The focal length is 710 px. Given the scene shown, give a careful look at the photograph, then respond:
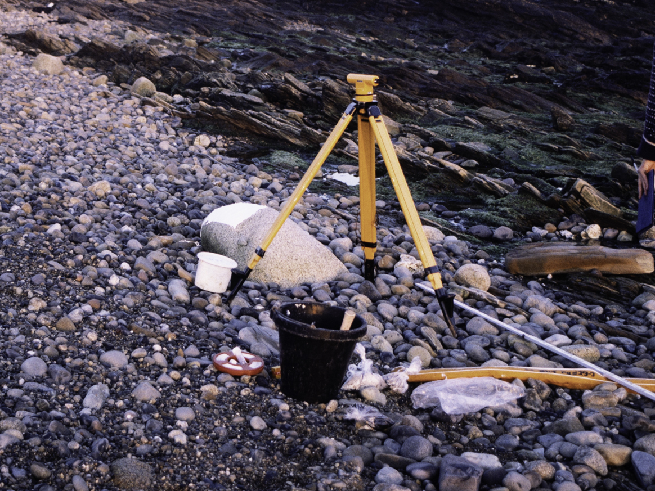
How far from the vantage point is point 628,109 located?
14.2 m

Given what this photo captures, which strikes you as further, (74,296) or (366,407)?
(74,296)

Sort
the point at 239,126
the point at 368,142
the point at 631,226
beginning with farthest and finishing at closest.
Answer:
the point at 239,126 → the point at 631,226 → the point at 368,142

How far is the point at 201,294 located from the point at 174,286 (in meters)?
0.20

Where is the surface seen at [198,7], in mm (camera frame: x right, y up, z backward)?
(-4187, 7752, -22626)

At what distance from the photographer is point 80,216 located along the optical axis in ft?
19.4

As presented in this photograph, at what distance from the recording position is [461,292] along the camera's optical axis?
221 inches

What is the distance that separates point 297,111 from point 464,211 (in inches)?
168

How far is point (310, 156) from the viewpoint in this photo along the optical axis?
962 cm

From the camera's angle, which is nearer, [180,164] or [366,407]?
[366,407]

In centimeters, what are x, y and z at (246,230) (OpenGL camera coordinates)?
(-64, 12, -550)

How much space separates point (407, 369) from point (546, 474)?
3.30ft

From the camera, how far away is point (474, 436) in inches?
151

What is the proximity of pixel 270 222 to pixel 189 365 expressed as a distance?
5.55 feet

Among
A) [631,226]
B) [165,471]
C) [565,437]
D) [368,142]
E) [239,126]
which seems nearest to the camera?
[165,471]

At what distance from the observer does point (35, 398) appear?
3.58 m

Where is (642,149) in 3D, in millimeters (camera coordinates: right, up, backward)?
(1784, 553, -4217)

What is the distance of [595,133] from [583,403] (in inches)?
353

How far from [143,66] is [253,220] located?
8.32m

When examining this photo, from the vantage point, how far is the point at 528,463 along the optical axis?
3.57 metres

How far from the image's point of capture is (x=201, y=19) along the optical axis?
20716 millimetres

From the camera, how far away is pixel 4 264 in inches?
195

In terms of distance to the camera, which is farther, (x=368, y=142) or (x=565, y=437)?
(x=368, y=142)
